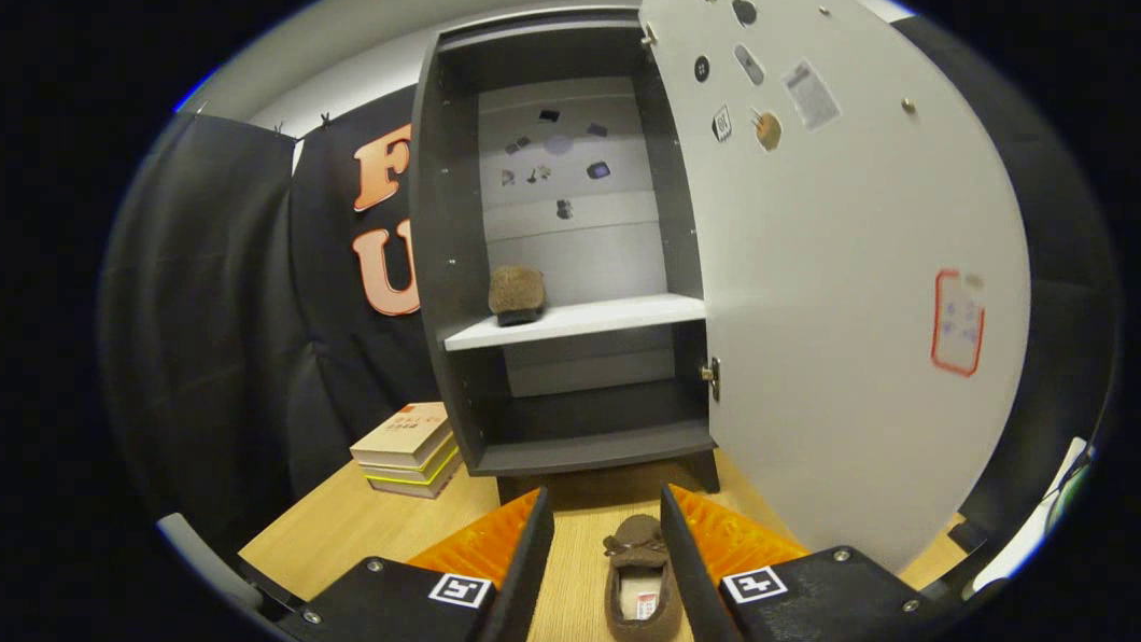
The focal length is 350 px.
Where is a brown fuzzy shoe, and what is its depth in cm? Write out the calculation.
Pixel: (517, 281)
Opposite edges: (489, 296), (545, 296)
Span in pixels = 545 − 489 = 56 px
Real span ≈ 7.3 cm
Distance = focal length × real span / span in pixels = 350 × 7.3 / 56 = 45.6 cm
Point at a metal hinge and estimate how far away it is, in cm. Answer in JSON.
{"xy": [707, 367], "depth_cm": 42.7}
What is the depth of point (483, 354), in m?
0.561
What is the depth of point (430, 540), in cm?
41.8
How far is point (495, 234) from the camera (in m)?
0.632
